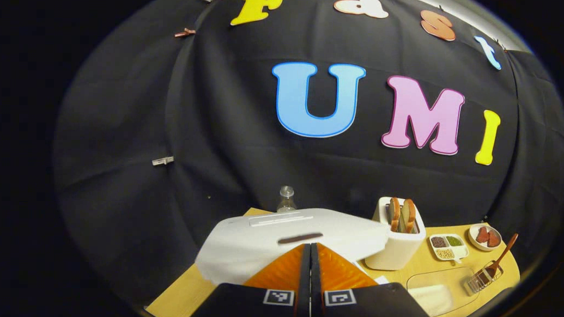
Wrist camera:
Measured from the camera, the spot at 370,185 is 553 millimeters away.
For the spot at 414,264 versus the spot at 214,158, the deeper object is the spot at 214,158.
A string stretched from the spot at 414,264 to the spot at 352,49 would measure 831 millimeters.
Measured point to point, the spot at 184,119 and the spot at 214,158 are 246 millimeters apart.
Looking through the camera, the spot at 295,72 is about 547 millimeters away.
